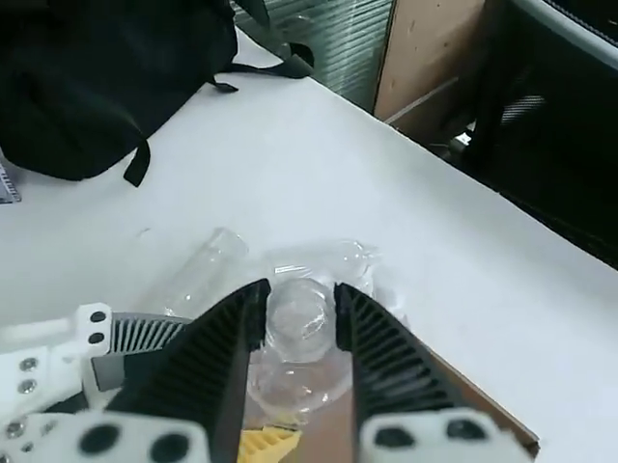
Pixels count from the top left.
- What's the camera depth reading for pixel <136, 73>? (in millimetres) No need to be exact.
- 523 millimetres
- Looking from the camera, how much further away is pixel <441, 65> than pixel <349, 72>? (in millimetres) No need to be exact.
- 190 millimetres
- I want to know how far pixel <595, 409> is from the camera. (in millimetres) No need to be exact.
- 368 millimetres
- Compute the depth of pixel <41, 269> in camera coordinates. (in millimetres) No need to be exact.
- 429 millimetres
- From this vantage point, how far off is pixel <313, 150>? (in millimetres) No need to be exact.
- 557 millimetres
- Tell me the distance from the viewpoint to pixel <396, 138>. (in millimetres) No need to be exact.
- 580 millimetres
